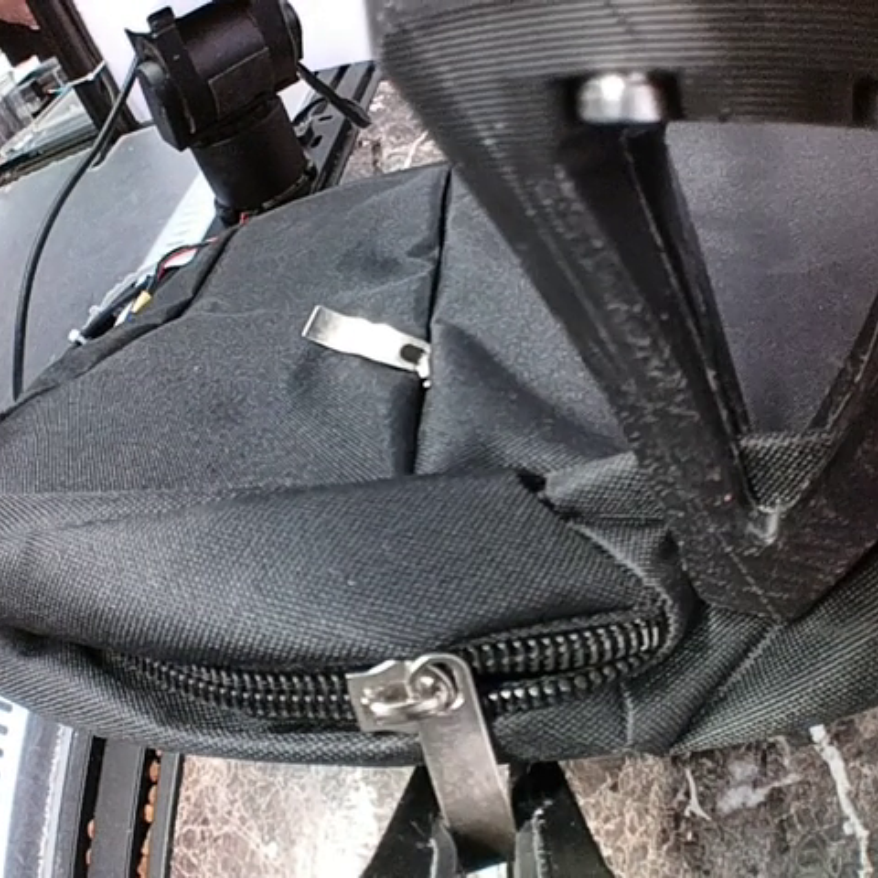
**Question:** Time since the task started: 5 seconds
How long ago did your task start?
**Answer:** The task started 5 seconds ago.

**Question:** Quick one: lateral offset from the jaws to the zipper seen at (520, 670) in centimeters?
**Answer:** Right 0.4 centimetres.

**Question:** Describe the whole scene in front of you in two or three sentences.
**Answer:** A black fabric bag with metal zipper pulls fills most of the view, resting on a brown marbled surface. Black gripper parts reach in from the top right and the bottom edge, with one zipper pull at the lower jaws. Behind the bag are a black cylindrical device, some cables and a grey surface.

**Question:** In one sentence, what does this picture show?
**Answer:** It shows a close-up of a black fabric bag with silver zipper pulls, with black gripper parts around it.

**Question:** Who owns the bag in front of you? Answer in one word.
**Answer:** Unknown

